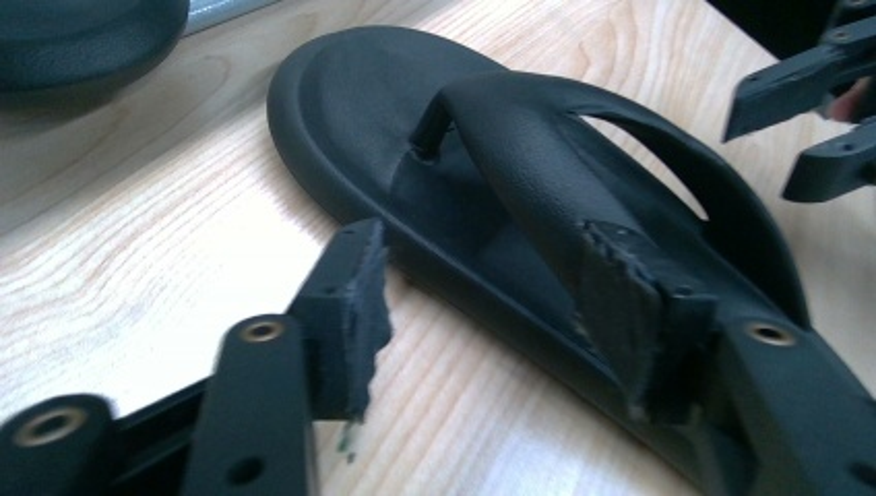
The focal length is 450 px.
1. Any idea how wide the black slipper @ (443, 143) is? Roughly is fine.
8 cm
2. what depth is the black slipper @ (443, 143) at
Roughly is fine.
16 cm
